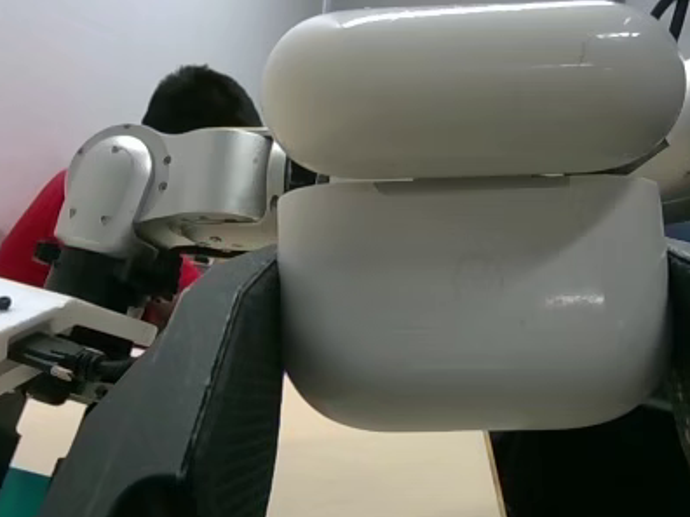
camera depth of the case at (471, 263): 3.4 in
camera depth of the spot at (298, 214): 3.7 in
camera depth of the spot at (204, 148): 12.5 in
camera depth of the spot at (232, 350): 2.9 in
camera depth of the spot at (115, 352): 11.7 in
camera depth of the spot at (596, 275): 3.3 in
